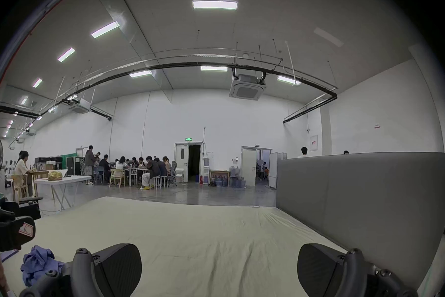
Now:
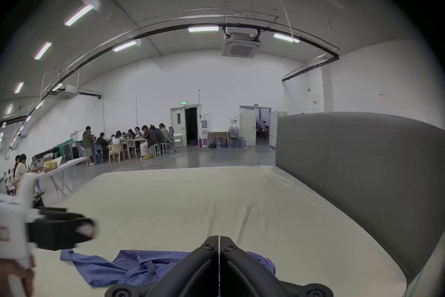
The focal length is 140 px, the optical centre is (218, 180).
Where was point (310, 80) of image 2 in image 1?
[310, 121]
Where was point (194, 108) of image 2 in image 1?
[198, 146]
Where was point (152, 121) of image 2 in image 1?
[156, 152]
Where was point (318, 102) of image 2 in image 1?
[317, 142]
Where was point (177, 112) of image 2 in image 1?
[181, 147]
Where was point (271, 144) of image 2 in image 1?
[270, 185]
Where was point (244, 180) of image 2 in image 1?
[246, 220]
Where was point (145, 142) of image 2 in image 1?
[147, 172]
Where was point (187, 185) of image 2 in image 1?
[190, 221]
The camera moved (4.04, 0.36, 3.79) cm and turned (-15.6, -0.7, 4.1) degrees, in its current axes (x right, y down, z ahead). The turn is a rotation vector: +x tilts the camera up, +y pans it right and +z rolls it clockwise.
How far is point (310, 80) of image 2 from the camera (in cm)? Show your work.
In image 1: (310, 121)
Lens distortion: too large to triangulate
Depth by eye ≈ 564.3 cm
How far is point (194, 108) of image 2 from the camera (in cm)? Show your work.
In image 1: (198, 146)
Lens distortion: too large to triangulate
Depth by eye ≈ 675.5 cm
